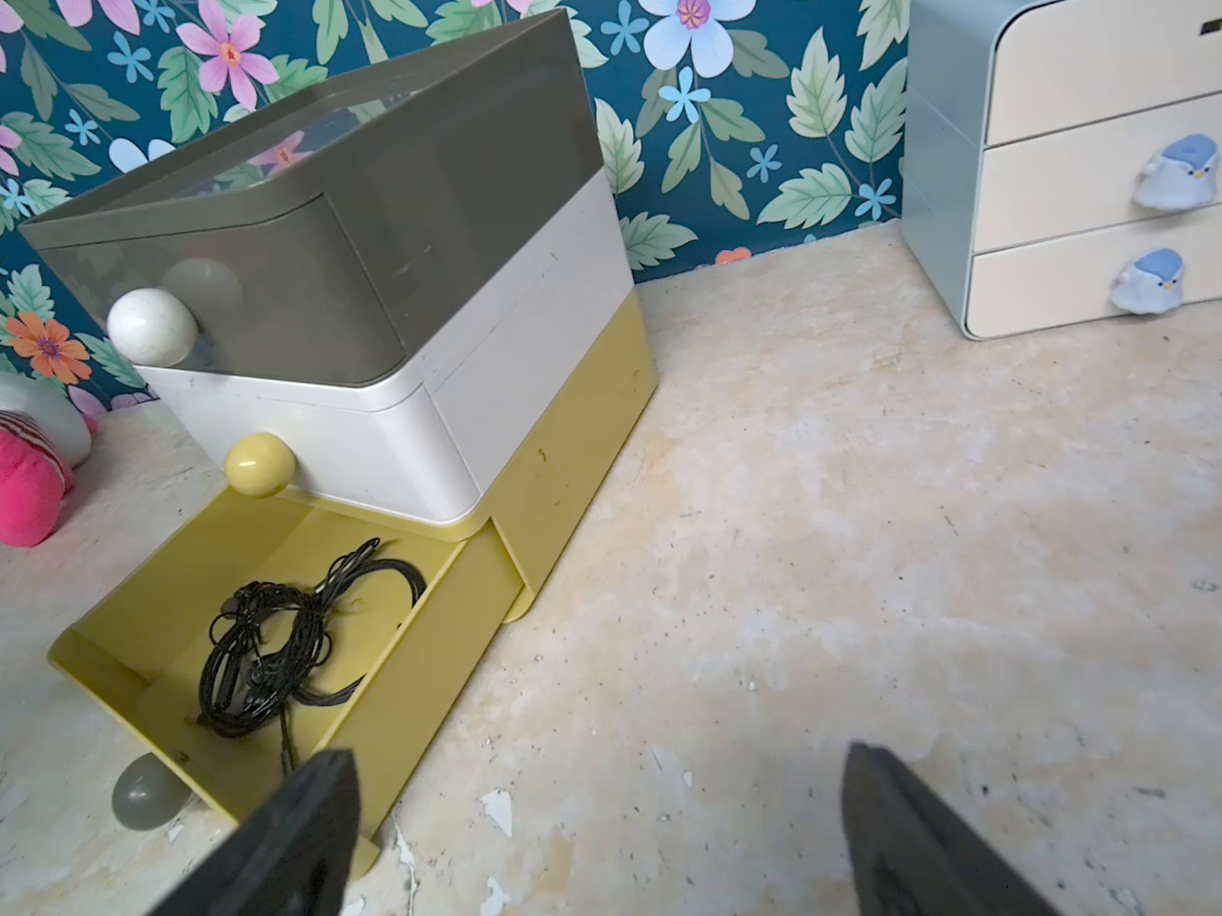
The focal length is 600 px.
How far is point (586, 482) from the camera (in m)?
0.341
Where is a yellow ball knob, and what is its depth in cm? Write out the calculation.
Position in the image: (258, 460)
Edges: (235, 489), (283, 442)
Size in pixels = sqrt((283 - 235)^2 + (489 - 442)^2) = 67 px
Physical size ≈ 2.9 cm
Depth = focal length * physical size / size in pixels = 600 * 2.9 / 67 = 26.0 cm
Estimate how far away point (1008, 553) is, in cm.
26.4
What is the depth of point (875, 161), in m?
0.508
